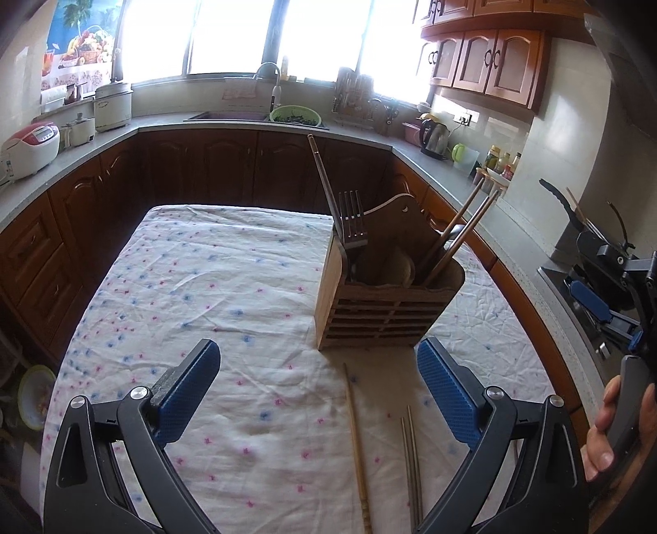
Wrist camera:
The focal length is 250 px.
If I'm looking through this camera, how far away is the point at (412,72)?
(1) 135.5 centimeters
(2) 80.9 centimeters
1

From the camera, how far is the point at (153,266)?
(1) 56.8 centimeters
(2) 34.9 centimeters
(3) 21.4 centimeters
2

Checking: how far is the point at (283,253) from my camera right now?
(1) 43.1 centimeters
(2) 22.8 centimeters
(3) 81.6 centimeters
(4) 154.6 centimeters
1

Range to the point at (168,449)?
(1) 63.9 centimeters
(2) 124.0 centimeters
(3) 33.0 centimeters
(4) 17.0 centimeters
4

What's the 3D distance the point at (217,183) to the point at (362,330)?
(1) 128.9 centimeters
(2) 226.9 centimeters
1

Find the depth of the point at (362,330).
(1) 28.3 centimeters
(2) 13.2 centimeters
1

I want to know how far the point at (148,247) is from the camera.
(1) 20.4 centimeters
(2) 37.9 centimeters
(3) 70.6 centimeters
2

